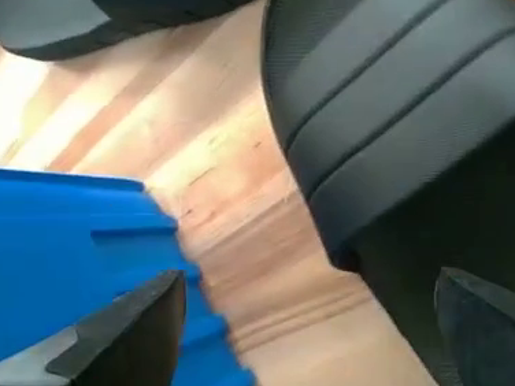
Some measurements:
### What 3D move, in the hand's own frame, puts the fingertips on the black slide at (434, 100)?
Right 40 mm; up 39 mm; forward 48 mm

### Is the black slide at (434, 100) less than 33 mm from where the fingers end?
No

